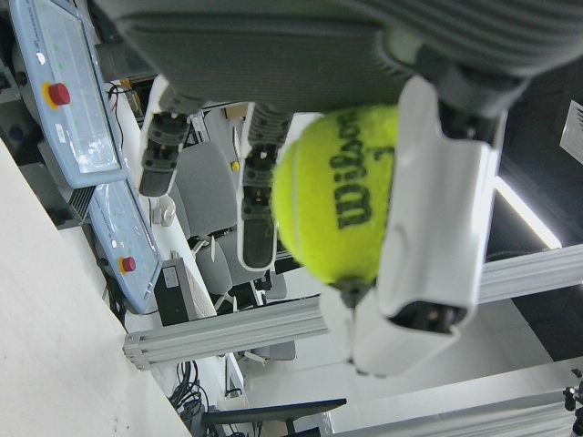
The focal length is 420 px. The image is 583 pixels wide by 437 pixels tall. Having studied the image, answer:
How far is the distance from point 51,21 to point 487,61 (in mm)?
712

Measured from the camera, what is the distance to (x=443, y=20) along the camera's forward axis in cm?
6.1

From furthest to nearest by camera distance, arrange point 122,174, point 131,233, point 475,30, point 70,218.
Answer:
point 131,233 → point 122,174 → point 70,218 → point 475,30

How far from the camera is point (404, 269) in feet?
0.262

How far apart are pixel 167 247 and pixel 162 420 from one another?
562mm

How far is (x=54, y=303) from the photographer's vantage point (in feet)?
1.618

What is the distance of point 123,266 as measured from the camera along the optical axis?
795 millimetres

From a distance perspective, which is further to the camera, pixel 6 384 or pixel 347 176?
pixel 6 384

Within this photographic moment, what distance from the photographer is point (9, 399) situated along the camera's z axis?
1.298 ft

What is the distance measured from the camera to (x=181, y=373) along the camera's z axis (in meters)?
1.000

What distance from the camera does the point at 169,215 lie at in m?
1.233

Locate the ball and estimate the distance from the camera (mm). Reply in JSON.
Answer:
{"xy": [341, 195], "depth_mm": 106}

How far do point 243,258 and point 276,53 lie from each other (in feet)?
0.447

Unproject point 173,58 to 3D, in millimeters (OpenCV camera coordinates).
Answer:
(-25, -34, 90)

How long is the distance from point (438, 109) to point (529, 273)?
2.117 ft

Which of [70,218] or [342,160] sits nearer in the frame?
[342,160]

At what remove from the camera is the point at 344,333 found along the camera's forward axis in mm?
106

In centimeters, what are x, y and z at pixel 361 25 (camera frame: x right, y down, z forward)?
(1.3, -3.7, 8.1)
